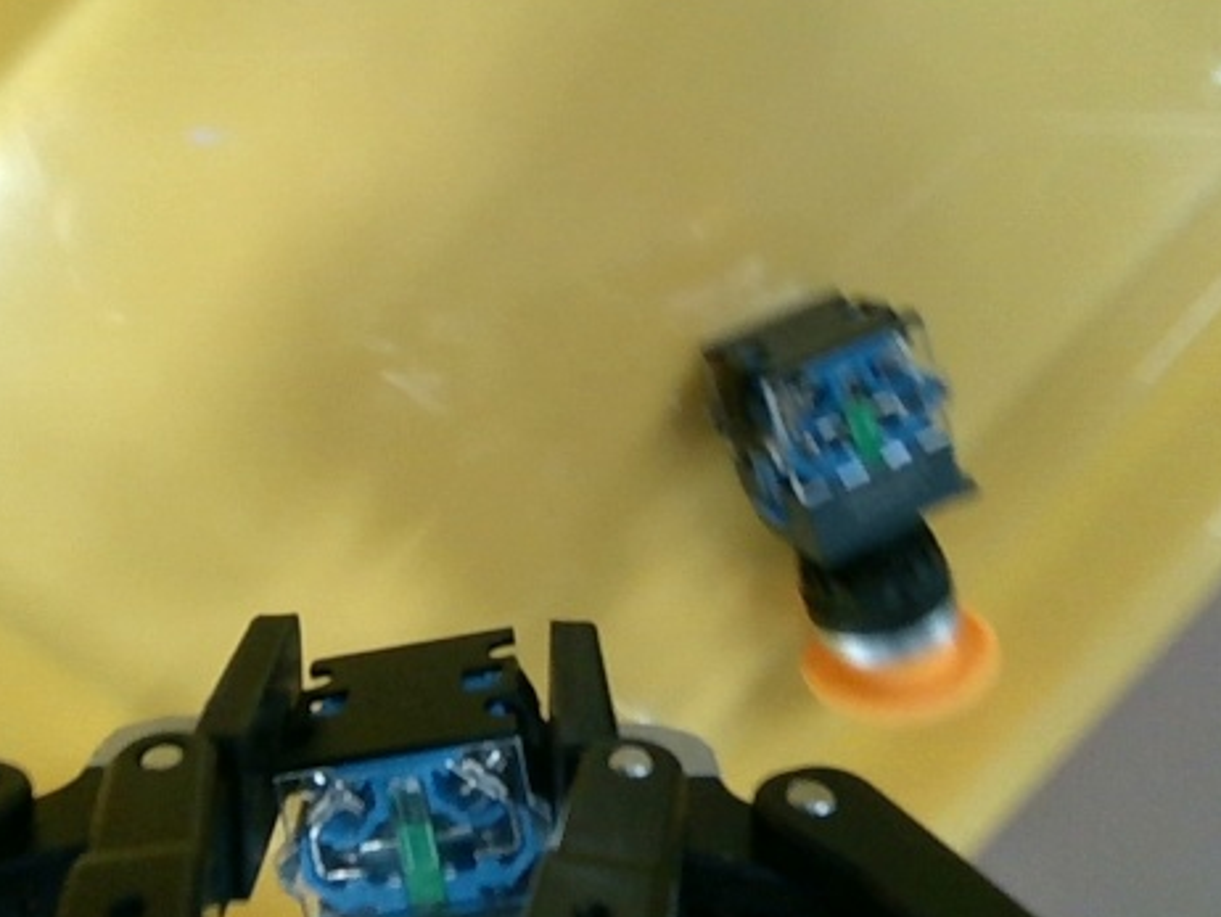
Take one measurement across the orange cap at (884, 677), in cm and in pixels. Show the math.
True size: about 3.8 cm
Endpoints: (814, 692), (998, 654)
Size in the image = sqrt((998 - 814)^2 + (692 - 654)^2) = 188 px
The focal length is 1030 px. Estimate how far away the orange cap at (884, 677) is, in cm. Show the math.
Depth = focal length * true size / size in the image = 1030 * 3.8 / 188 = 20.8 cm
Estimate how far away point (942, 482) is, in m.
0.194
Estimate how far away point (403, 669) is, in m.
0.140
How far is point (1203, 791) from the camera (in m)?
0.270
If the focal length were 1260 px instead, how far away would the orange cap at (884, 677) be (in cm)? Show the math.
Depth = focal length * true size / size in the image = 1260 * 3.8 / 188 = 25.5 cm
